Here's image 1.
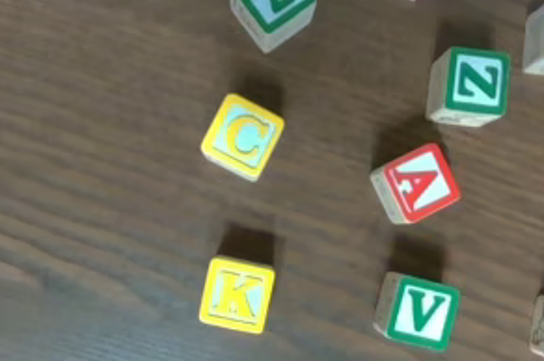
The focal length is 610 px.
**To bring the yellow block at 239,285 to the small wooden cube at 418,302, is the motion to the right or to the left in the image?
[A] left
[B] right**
[B]

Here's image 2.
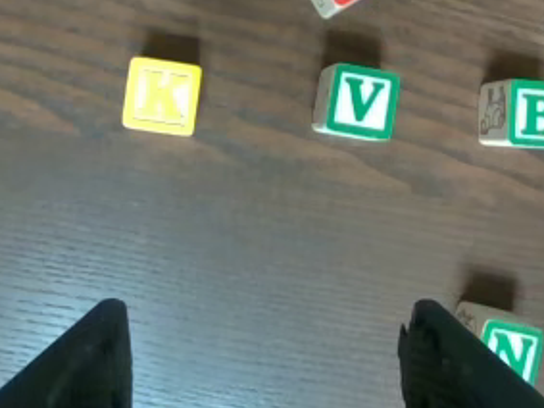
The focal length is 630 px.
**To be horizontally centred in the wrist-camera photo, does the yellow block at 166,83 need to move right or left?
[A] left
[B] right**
[B]

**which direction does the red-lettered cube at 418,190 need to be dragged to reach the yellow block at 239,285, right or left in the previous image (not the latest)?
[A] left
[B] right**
[A]

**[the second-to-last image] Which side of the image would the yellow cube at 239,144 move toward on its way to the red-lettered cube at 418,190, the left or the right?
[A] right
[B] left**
[A]

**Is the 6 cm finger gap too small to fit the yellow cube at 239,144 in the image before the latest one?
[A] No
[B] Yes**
[A]

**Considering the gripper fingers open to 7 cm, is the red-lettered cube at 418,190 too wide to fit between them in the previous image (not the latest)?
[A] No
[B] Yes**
[A]

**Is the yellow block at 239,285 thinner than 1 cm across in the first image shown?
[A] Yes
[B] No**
[B]

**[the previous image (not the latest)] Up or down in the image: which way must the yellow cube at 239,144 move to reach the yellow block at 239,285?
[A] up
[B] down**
[B]

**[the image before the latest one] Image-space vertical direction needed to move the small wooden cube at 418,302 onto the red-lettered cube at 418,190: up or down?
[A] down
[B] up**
[B]

